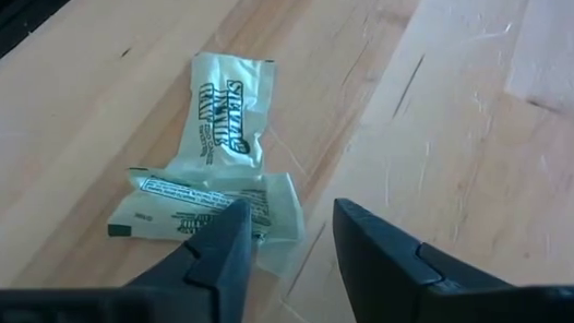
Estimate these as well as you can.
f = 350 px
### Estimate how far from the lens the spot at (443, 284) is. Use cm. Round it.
about 6 cm

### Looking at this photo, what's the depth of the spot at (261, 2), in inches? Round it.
about 6 in

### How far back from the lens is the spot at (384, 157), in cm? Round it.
about 13 cm

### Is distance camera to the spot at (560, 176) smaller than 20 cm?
yes

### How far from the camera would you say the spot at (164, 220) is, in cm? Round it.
about 11 cm

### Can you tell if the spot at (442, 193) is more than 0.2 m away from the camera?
no

